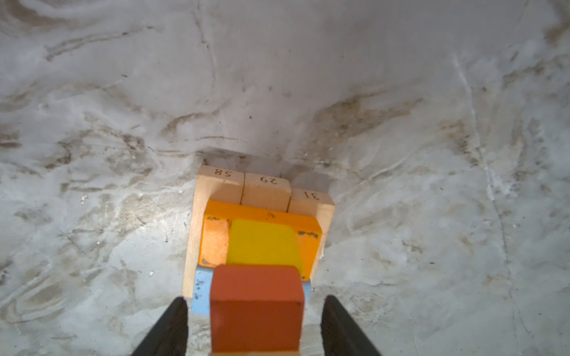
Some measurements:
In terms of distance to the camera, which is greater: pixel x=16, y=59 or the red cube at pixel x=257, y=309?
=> pixel x=16, y=59
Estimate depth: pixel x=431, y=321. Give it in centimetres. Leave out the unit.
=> 20
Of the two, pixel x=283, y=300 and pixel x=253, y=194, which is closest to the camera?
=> pixel x=283, y=300
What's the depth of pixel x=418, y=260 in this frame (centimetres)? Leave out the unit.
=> 18
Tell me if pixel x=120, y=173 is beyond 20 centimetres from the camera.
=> no
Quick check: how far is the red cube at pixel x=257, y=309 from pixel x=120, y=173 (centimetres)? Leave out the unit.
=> 10
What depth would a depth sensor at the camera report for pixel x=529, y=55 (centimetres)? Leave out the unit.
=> 14
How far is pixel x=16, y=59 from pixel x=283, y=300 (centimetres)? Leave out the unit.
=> 16
